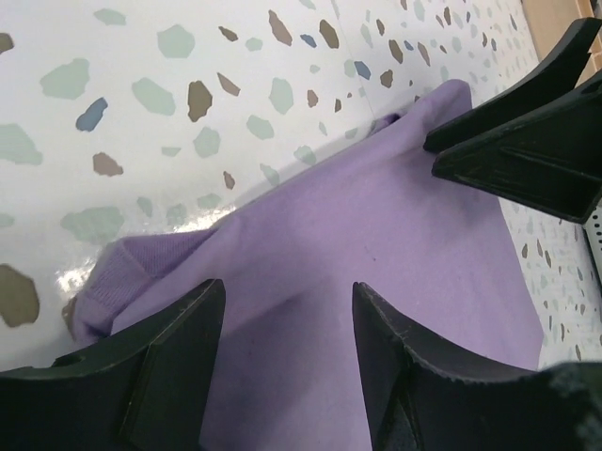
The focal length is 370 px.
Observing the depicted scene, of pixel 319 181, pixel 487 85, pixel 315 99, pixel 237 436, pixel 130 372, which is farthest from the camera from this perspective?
pixel 487 85

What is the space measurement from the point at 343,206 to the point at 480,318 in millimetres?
137

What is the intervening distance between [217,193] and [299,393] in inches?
3.83

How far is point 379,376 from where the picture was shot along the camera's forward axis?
96 mm

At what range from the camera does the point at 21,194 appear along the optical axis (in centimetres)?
12.2

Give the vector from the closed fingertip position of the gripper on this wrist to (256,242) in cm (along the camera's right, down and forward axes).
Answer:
(-1.5, -1.8, 1.8)

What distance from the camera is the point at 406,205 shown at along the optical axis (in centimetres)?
23.5

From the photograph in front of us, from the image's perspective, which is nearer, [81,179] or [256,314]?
[81,179]

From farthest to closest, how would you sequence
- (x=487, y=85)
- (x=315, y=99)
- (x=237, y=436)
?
(x=487, y=85) → (x=315, y=99) → (x=237, y=436)

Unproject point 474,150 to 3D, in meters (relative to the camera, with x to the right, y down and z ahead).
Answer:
(0.091, -0.042, 0.198)

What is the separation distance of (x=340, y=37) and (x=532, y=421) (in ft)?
0.810

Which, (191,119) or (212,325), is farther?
(191,119)

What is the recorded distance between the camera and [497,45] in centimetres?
40.6

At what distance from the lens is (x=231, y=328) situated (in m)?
0.152

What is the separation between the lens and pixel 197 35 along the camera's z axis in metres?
0.173

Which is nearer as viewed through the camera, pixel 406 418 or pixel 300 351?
pixel 406 418

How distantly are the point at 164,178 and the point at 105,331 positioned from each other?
0.063 metres

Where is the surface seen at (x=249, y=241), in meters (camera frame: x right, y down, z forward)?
(-0.026, 0.006, 0.164)

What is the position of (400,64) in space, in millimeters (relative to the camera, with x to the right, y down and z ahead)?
(71, -125, 277)

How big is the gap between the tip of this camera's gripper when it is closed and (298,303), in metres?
0.028

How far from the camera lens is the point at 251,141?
183 mm

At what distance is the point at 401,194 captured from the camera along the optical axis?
0.234m

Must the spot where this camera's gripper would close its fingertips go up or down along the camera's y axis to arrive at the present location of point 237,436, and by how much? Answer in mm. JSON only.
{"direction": "down", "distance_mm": 58}

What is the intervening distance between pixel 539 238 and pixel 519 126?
0.865 feet

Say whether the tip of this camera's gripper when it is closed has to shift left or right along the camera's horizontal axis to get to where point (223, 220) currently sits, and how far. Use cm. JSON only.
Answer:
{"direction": "left", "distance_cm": 3.0}

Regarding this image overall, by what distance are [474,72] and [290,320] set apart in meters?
0.322

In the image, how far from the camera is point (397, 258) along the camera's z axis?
0.723 feet
